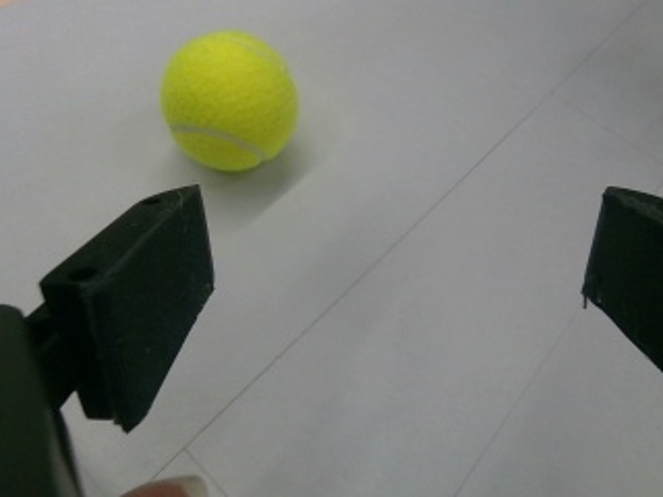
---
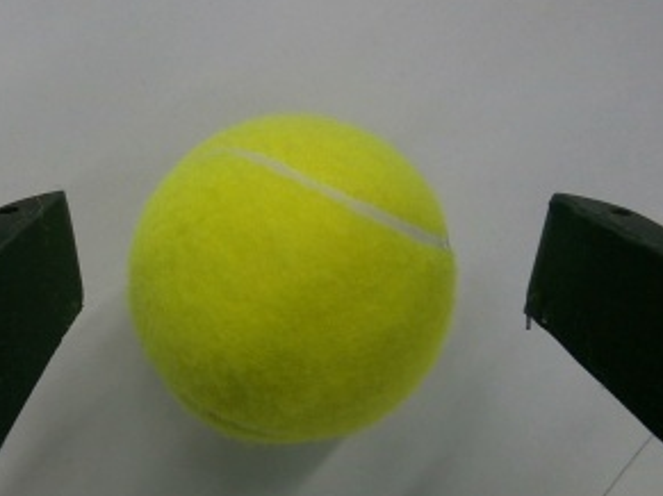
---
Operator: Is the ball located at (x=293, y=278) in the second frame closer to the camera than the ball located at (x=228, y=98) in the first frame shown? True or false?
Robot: true
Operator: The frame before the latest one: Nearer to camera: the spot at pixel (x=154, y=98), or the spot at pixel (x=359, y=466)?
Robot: the spot at pixel (x=359, y=466)
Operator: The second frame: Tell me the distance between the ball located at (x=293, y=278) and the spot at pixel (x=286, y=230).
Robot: 0.7 centimetres
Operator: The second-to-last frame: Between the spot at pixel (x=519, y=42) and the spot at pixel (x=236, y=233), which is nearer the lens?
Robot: the spot at pixel (x=236, y=233)
